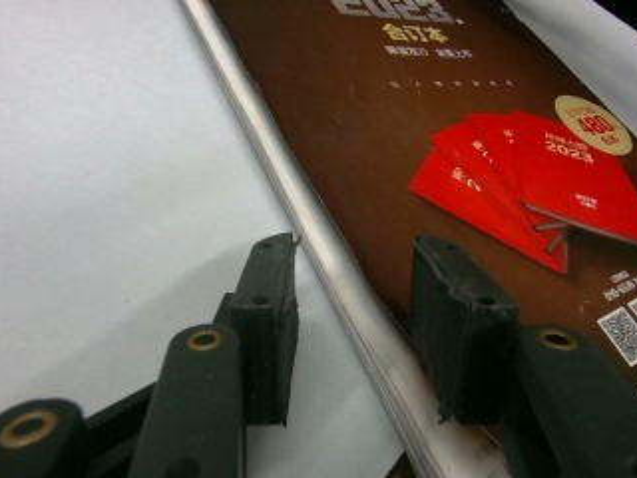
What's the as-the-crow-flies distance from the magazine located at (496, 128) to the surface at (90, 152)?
About 156 mm.
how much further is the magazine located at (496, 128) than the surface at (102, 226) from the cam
About 73 mm.
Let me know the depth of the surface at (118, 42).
About 152 mm.
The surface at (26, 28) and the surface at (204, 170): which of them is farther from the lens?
The surface at (26, 28).
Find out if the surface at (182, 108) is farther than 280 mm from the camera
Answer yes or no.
No.
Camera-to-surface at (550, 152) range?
About 187 mm.
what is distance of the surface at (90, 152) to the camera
About 122 mm.
